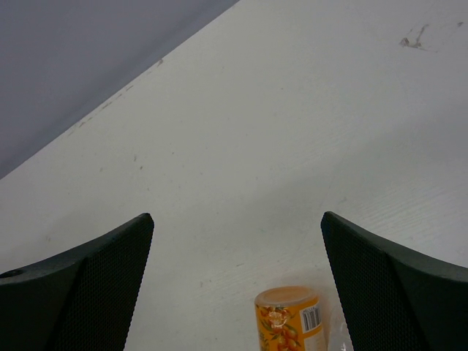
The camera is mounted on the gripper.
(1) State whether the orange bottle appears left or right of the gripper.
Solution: right
